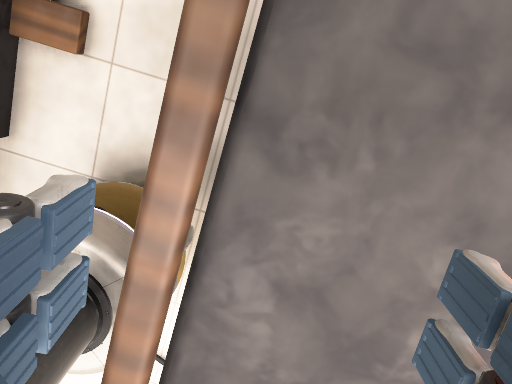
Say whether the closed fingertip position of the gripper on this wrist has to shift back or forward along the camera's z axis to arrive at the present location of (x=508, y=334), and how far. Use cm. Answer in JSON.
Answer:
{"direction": "back", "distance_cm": 3.6}

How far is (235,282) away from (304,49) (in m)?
0.156

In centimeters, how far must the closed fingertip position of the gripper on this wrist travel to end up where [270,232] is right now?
12.7

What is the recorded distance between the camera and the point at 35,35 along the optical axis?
0.980m

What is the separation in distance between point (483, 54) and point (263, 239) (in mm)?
167

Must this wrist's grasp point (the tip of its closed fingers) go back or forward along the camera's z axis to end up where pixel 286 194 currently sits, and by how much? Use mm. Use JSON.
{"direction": "forward", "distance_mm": 119}

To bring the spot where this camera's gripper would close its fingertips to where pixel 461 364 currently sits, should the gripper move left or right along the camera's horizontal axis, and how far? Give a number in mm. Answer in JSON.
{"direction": "right", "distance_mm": 59}

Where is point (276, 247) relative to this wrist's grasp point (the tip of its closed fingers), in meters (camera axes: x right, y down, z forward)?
(0.010, 0.007, 0.130)

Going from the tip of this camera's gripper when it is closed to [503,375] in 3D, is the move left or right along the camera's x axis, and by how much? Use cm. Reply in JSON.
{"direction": "right", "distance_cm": 6.1}

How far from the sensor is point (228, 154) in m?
0.264

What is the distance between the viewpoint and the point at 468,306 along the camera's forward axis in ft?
0.419

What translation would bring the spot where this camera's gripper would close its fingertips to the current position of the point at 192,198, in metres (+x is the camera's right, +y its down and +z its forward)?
(-0.043, -0.025, 0.114)

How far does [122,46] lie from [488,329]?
1.045 metres

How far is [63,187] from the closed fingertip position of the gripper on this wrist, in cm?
7.1

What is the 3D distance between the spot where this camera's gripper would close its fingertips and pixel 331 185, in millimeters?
127

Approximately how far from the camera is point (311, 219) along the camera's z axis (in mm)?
268

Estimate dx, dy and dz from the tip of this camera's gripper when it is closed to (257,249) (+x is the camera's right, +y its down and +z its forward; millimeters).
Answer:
(-2, 9, 132)

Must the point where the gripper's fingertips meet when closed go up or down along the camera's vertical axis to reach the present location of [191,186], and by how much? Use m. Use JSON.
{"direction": "up", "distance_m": 0.033}

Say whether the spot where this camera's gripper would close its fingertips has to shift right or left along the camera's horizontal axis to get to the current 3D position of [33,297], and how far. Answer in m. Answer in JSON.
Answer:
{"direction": "left", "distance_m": 0.066}

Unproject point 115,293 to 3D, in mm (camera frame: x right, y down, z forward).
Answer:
(-251, 181, 750)
